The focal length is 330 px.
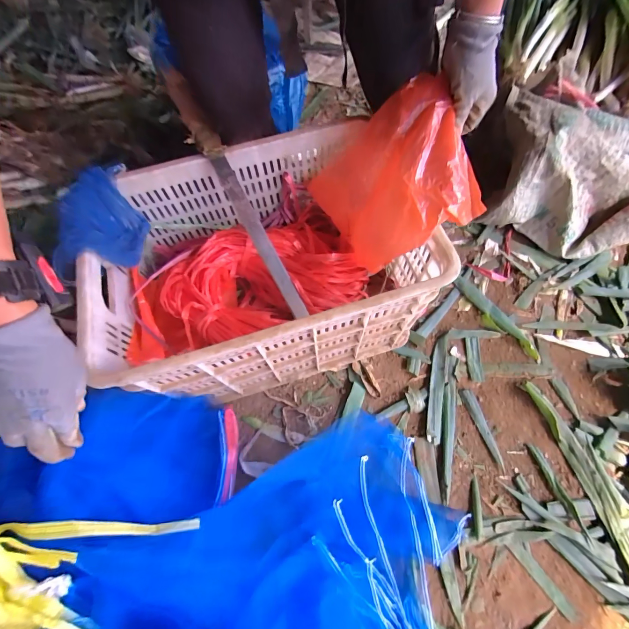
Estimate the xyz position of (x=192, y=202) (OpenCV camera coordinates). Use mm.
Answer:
(-229, -211, 612)

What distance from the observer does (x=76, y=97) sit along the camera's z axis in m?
0.989

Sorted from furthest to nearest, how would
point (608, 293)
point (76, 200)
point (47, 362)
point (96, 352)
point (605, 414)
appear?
1. point (608, 293)
2. point (605, 414)
3. point (76, 200)
4. point (96, 352)
5. point (47, 362)

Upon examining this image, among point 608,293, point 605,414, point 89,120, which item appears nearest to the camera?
point 605,414

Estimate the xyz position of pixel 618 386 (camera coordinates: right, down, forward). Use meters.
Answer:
(0.605, 0.144, 0.648)

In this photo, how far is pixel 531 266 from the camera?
774 mm

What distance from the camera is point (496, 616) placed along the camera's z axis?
528mm

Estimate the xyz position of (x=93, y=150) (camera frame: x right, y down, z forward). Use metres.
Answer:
(-0.655, -0.486, 0.966)

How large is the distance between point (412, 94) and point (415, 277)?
0.271 meters

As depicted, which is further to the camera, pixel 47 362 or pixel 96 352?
pixel 96 352

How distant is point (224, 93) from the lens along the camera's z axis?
0.460 meters

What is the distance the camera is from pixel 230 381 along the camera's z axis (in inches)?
22.86

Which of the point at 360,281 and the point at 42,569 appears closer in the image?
the point at 42,569

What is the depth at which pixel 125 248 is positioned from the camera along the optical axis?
0.525 m

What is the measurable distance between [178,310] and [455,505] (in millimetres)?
606

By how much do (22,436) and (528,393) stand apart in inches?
31.60

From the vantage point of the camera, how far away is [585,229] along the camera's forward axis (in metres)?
0.781

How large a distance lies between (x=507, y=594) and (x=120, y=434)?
2.169 ft

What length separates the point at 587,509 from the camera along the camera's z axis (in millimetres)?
584

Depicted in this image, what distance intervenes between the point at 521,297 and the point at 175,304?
2.433 ft

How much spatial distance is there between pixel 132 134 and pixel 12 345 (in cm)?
95.0

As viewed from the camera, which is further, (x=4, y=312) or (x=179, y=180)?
(x=179, y=180)

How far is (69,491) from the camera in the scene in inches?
14.34
